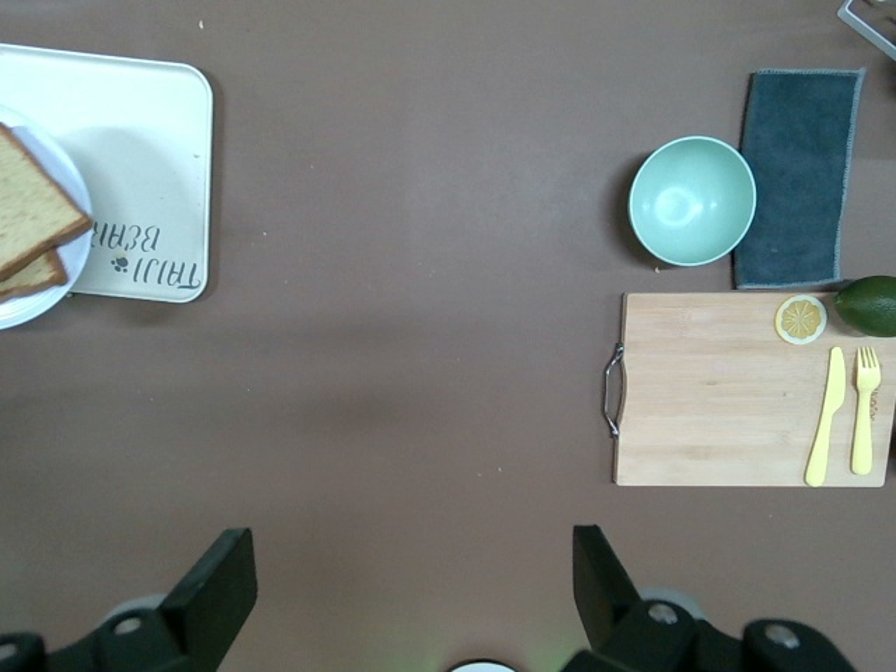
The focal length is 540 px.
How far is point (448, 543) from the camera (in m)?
0.686
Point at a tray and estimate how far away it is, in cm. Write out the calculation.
Position in the image: (132, 125)
Edge pixels: (99, 295), (107, 57)
Size in the image = sqrt((107 - 99)^2 + (295 - 57)^2) = 238 px
Actual size: about 26.7 cm
Distance from the camera = focal length * actual size / size in the image = 540 * 26.7 / 238 = 60.6 cm
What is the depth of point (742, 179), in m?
0.571
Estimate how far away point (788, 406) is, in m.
0.645
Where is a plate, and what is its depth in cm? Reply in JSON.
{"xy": [20, 308], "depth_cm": 57.9}
